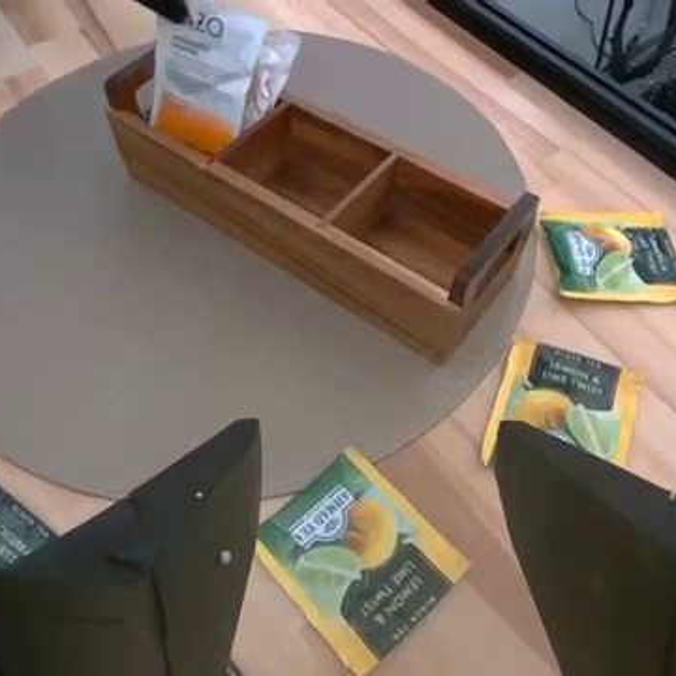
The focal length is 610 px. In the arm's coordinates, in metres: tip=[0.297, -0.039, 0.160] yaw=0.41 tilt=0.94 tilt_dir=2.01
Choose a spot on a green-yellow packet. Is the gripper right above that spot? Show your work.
Green-yellow packet: at (353, 551)
Spot straight below the gripper: (372, 611)
Gap right in the image ≈ -0.007 m
Gap up in the image ≈ 0.025 m
Image right, in the arm's axes = (cos(yaw), sin(yaw)) = (cos(0.41), sin(0.41)) = (0.917, 0.399)
Image up, in the arm's axes = (-sin(yaw), cos(yaw)) = (-0.399, 0.917)
Move = gap right × image right + gap up × image up = -0.007 × (0.917, 0.399) + 0.025 × (-0.399, 0.917) = (-0.016, 0.020) m
Target = tip + move = (0.297, -0.039) + (-0.016, 0.020) = (0.281, -0.019) m
Length of the move = √((-0.016)² + 0.020²) = 0.026 m
Lined up (within 0.02 m)? 0.026 ≥ 0.02, so no
